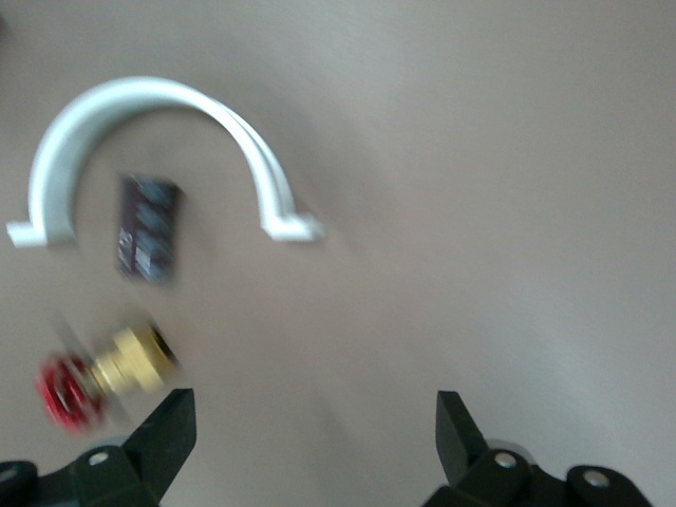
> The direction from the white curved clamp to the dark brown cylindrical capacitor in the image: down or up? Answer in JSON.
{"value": "down"}
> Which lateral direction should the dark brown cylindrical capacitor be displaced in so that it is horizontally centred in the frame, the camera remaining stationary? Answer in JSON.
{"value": "right"}
